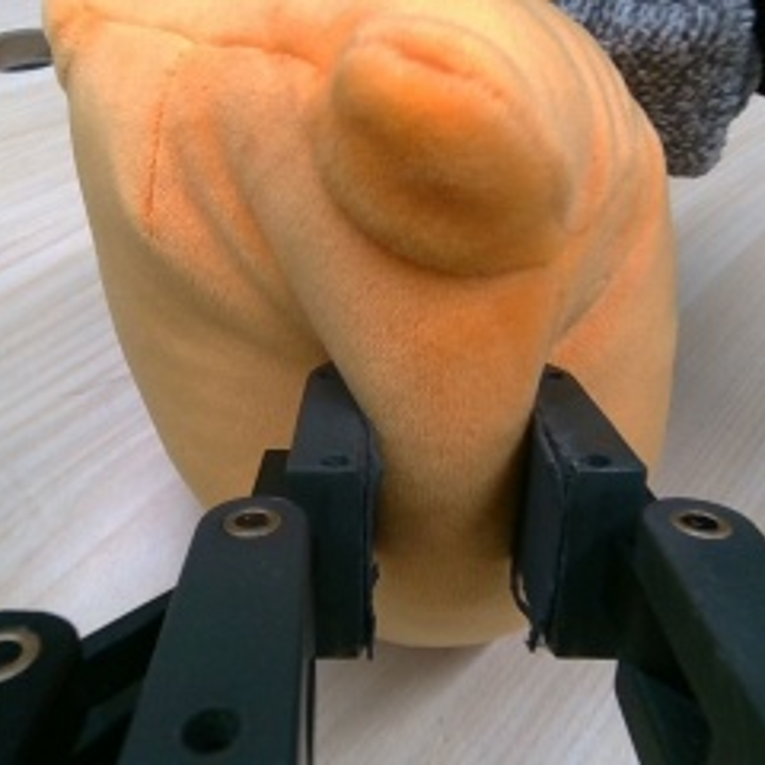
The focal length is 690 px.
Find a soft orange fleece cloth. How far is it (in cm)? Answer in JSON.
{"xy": [374, 176], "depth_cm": 7.8}
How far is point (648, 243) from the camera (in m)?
0.11
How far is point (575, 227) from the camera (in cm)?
8.9
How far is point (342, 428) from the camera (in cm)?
8.5
